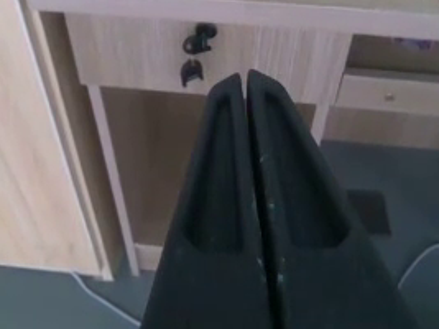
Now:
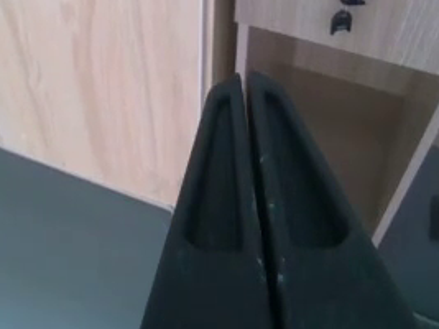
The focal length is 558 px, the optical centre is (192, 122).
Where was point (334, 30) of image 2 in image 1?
[186, 80]
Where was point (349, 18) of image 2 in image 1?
[199, 67]
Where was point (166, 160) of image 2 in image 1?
[51, 229]
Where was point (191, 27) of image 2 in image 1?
[35, 98]
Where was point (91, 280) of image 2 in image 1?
out of view
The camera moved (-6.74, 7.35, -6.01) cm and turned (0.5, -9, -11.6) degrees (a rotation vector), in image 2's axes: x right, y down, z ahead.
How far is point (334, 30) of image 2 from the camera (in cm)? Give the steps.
Match in image 1: (186, 80)
Lens distortion: small
With the camera's turn undone = (186, 80) rotated by (-0.5, 9, 11.6) degrees = (282, 93)
Parallax in y = 93 − 30 = 63 px
Pixels from centre = 93 − 122 = -29 px
Depth = (focal length × move down − pixels from centre × move ahead) ÷ parallax = (558 × 7.35 − (-29) × (-6.01)) ÷ 63 = (4101.3 − 174.29) ÷ 63 = 3927.01 ÷ 63 = 62.3 cm
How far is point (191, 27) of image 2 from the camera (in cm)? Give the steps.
Match in image 1: (35, 98)
Lens distortion: small
With the camera's turn undone = (35, 98) rotated by (-0.5, 9, 11.6) degrees = (133, 82)
Parallax in x = 133 − 191 = -58 px
Pixels from centre = 133 − 192 = -59 px
Depth = (focal length × move right − pixels from centre × move ahead) ÷ parallax = (558 × (-6.74) − (-59) × (-6.01)) ÷ (-58) = (-3760.92 − 354.59) ÷ (-58) = -4115.51 ÷ (-58) = 71.0 cm
